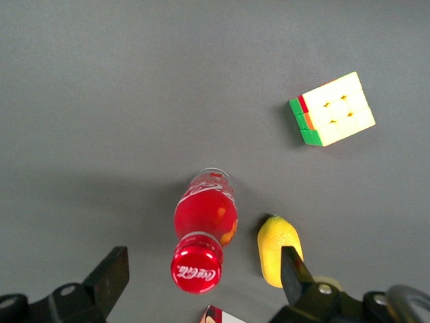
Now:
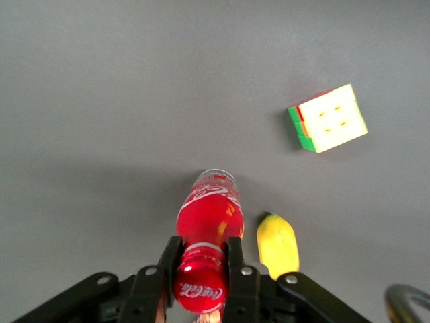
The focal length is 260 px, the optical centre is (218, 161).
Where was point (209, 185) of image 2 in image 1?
[205, 182]
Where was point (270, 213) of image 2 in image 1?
[271, 215]
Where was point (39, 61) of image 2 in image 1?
[20, 52]
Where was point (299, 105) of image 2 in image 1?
[303, 95]
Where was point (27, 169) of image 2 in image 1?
[6, 169]
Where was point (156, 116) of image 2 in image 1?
[147, 110]
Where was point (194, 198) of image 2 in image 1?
[190, 194]
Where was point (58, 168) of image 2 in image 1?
[40, 168]
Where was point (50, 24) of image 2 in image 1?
[32, 12]
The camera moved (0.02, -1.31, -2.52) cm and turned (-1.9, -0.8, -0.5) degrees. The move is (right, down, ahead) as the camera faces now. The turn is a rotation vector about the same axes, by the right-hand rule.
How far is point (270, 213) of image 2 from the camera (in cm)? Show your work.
Match in image 1: (271, 215)
Lens distortion: small
With the camera's turn undone = (271, 215) rotated by (1.9, 0.8, 0.5) degrees = (274, 207)
Parallax in y = 207 - 213 = -6 px, too small to triangulate
Estimated depth: about 35.2 cm
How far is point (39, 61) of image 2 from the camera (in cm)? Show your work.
Match in image 1: (20, 52)
Lens distortion: small
With the camera's turn undone = (20, 52) rotated by (1.9, 0.8, 0.5) degrees = (24, 41)
Parallax in y = 41 - 61 = -20 px
Pixels from centre = 41 - 161 = -120 px
Depth = (focal length * move down - pixels from centre * move ahead) / parallax = (260 * (-1.31) - (-120) * (-2.52)) / (-20) = (-340.6 - 302.4) / (-20) = -643 / (-20) = 32.1 cm
